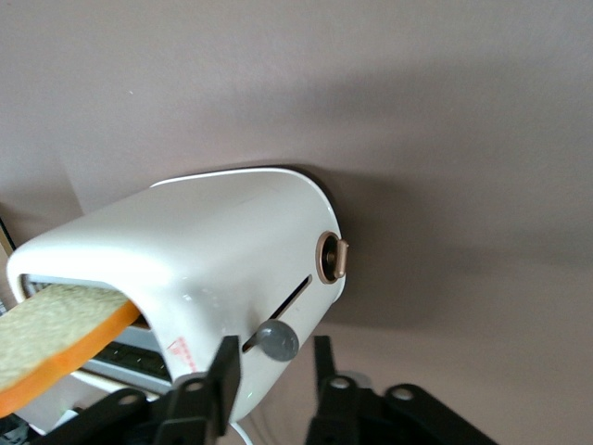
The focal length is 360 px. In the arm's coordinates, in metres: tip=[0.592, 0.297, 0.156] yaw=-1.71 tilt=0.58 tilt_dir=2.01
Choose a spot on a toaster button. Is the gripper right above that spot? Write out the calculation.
Toaster button: at (279, 340)
Spot straight below the gripper: (385, 214)
Gap right in the image ≈ -0.013 m
Gap up in the image ≈ -0.019 m
Image right, in the arm's axes = (cos(yaw), sin(yaw)) = (cos(-1.71), sin(-1.71)) = (-0.139, -0.990)
Image up, in the arm's axes = (-sin(yaw), cos(yaw)) = (0.990, -0.139)
Move = gap right * image right + gap up * image up = -0.013 * (-0.139, -0.990) + (-0.019) * (0.990, -0.139) = (-0.017, 0.016) m
Target = tip + move = (0.592, 0.297) + (-0.017, 0.016) = (0.575, 0.313) m
Distance to move = sqrt((-0.017)^2 + 0.016^2) = 0.023 m
Lined up (within 0.02 m)? 0.023 >= 0.02, so no
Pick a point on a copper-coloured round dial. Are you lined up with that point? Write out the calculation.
Copper-coloured round dial: at (333, 258)
Spot straight below the gripper: (385, 214)
Gap right in the image ≈ -0.026 m
Gap up in the image ≈ -0.025 m
Image right, in the arm's axes = (cos(yaw), sin(yaw)) = (cos(-1.71), sin(-1.71)) = (-0.139, -0.990)
Image up, in the arm's axes = (-sin(yaw), cos(yaw)) = (0.990, -0.139)
Move = gap right * image right + gap up * image up = -0.026 * (-0.139, -0.990) + (-0.025) * (0.990, -0.139) = (-0.021, 0.029) m
Target = tip + move = (0.592, 0.297) + (-0.021, 0.029) = (0.571, 0.326) m
Distance to move = sqrt((-0.021)^2 + 0.029^2) = 0.036 m
Lined up (within 0.02 m)? 0.036 >= 0.02, so no
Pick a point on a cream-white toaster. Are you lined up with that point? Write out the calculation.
Cream-white toaster: at (218, 250)
Spot straight below the gripper: (385, 214)
Gap right in the image ≈ -0.055 m
Gap up in the image ≈ 0.020 m, ignoring height (the point only appears below the landing spot because of the viewpoint)
Image right, in the arm's axes = (cos(yaw), sin(yaw)) = (cos(-1.71), sin(-1.71)) = (-0.139, -0.990)
Image up, in the arm's axes = (-sin(yaw), cos(yaw)) = (0.990, -0.139)
Move = gap right * image right + gap up * image up = -0.055 * (-0.139, -0.990) + 0.020 * (0.990, -0.139) = (0.027, 0.052) m
Target = tip + move = (0.592, 0.297) + (0.027, 0.052) = (0.619, 0.349) m
Distance to move = sqrt(0.027^2 + 0.052^2) = 0.059 m
Lined up (within 0.02 m)? 0.059 >= 0.02, so no
